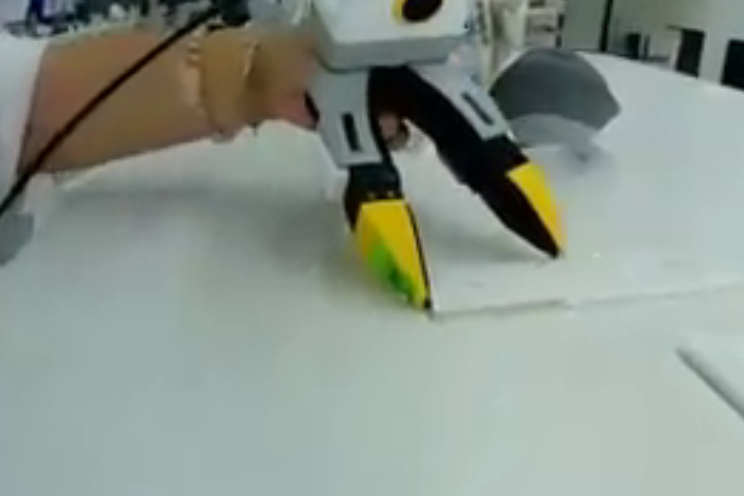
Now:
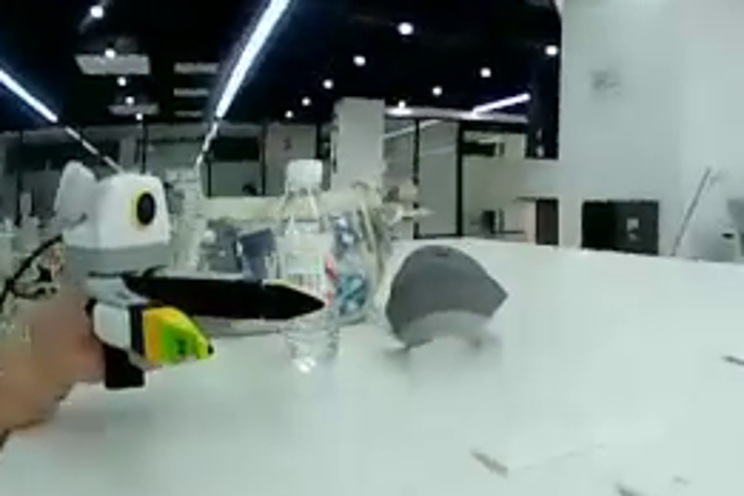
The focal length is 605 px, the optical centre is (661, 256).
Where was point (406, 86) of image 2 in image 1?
out of view
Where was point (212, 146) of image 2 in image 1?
out of view
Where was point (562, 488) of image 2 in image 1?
[621, 337]
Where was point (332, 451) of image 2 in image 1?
hidden
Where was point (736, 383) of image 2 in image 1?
out of view
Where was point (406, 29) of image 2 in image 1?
out of view
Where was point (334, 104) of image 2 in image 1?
out of view
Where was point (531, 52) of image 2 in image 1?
out of view
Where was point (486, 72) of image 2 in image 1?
out of view
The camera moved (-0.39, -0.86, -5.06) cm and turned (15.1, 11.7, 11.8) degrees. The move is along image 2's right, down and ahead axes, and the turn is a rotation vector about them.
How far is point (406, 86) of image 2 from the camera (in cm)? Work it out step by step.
Same point in image 1: out of view, so can't triangulate
Depth by eye ≈ 502.0 cm
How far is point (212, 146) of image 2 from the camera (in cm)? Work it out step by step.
Same point in image 1: out of view, so can't triangulate
Depth by eye ≈ 450.1 cm
